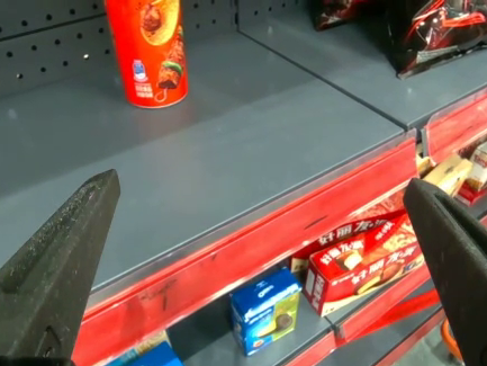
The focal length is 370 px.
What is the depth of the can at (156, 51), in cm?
33.1
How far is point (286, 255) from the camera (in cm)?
28.8
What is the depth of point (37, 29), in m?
0.371
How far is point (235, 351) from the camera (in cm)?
62.0
